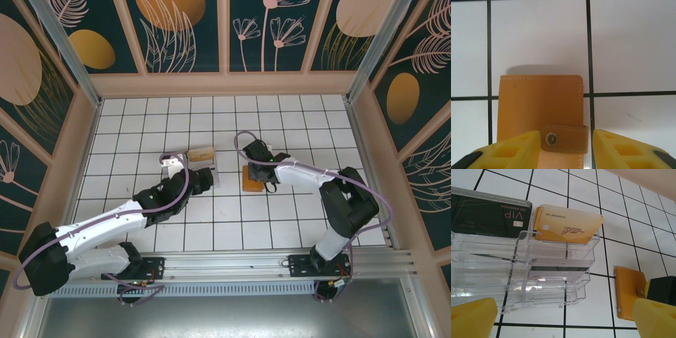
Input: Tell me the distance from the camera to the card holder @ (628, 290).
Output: 289 mm
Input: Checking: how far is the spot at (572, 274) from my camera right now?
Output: 225 mm
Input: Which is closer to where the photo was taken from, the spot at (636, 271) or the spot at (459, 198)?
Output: The spot at (459, 198)
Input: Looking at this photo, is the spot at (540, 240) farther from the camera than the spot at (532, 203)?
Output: No
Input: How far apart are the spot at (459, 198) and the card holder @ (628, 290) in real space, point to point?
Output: 311 mm
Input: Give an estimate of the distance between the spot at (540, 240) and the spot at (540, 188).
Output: 205 mm
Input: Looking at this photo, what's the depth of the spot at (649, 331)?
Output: 78 mm
